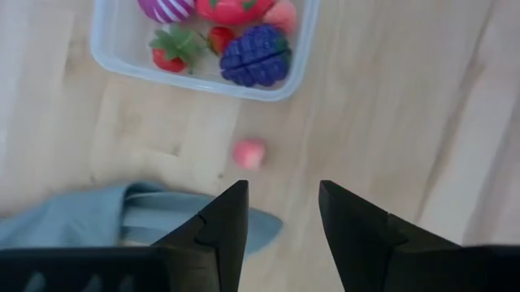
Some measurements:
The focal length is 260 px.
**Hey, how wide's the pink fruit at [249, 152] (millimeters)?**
33

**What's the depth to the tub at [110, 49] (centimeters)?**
21.7

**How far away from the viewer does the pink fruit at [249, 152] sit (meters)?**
0.240

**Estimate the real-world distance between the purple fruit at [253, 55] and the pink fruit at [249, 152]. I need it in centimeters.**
8.5

